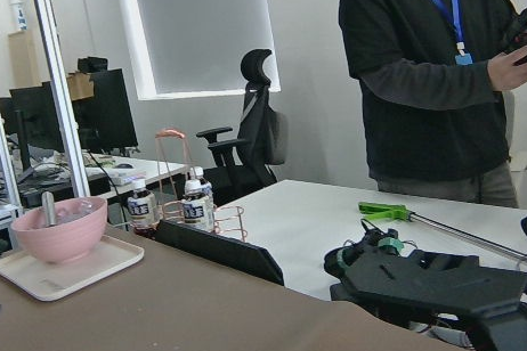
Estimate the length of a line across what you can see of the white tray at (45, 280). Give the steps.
Real size ≈ 21.8 cm
Edge pixels: (11, 280), (143, 255)
Size in the image = √((143 − 11)² + (280 − 255)²) = 134 px
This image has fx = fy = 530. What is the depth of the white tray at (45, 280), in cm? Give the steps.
Depth = focal length × real size ÷ size in the image = 530 × 21.8 ÷ 134 = 86.2 cm
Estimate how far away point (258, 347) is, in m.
0.633
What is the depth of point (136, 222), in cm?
98.4
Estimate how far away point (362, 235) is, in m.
1.063
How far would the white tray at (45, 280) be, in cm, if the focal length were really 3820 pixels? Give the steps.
Depth = focal length × real size ÷ size in the image = 3820 × 21.8 ÷ 134 = 621.5 cm
